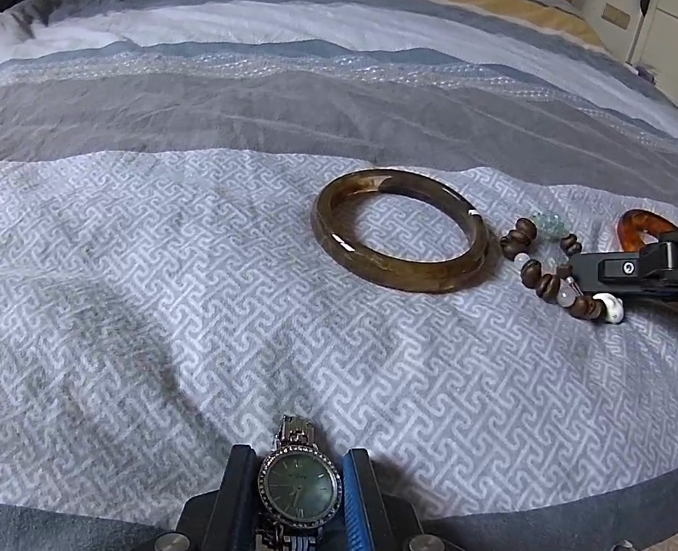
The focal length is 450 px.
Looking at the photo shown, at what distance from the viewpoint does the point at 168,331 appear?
0.423 ft

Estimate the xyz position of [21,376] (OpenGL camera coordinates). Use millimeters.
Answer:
(-92, -26, -104)

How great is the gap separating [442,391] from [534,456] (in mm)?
36

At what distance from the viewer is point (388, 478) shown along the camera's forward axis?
10.7 centimetres

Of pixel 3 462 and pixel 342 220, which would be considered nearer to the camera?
pixel 3 462

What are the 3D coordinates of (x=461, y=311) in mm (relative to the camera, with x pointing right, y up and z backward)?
(44, -12, -156)

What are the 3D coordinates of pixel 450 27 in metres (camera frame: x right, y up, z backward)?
(0.187, 0.411, -0.637)

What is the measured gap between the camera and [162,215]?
0.560 feet

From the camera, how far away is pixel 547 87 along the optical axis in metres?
0.443

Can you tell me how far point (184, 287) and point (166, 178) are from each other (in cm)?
7.4

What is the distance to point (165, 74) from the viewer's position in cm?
31.2

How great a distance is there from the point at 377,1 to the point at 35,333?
0.868 metres

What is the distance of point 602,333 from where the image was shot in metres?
0.160

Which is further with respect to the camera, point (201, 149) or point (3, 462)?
point (201, 149)

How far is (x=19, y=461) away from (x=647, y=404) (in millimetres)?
209

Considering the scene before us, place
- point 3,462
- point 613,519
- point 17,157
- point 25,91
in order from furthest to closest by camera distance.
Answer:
point 25,91 > point 17,157 > point 613,519 > point 3,462

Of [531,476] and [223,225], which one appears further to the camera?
[223,225]

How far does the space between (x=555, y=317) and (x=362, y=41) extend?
0.399 meters

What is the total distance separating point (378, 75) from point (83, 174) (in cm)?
25.8

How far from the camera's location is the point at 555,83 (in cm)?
49.4

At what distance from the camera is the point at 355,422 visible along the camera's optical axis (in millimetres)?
118

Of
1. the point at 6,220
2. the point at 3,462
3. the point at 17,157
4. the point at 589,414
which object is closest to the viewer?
the point at 3,462

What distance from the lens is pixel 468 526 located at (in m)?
0.100
